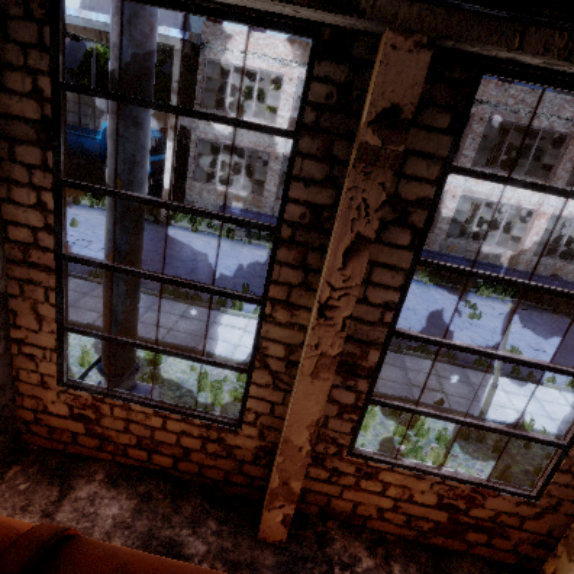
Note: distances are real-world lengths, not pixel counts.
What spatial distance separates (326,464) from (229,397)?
4262mm

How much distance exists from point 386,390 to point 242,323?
4.83 meters

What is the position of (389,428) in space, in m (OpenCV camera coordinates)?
(2.41, 3.39, 10.75)

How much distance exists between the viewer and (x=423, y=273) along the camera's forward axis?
23618mm

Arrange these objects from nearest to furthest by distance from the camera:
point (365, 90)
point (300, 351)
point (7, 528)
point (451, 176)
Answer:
1. point (7, 528)
2. point (365, 90)
3. point (300, 351)
4. point (451, 176)

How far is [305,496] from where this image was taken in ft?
23.0

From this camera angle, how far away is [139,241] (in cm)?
724

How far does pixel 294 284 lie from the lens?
5945mm

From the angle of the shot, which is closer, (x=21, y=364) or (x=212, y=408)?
(x=21, y=364)

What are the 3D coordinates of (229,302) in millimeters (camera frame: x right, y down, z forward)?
(-1991, 606, 15932)

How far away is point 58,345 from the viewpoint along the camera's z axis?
6.62 meters

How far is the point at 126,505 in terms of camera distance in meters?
6.40

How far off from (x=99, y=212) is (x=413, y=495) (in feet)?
68.9

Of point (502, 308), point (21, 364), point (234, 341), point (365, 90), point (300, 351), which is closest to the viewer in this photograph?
point (365, 90)

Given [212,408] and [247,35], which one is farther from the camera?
[247,35]

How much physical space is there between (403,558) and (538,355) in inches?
504

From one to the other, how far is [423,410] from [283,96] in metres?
20.3

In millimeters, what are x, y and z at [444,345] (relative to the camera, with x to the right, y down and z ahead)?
(2021, 792, 6026)

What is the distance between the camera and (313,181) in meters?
5.54

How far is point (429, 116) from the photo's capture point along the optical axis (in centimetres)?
522

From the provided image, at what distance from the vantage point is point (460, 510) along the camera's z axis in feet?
22.3

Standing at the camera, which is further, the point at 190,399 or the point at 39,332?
the point at 190,399

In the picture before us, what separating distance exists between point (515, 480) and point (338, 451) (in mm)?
5570
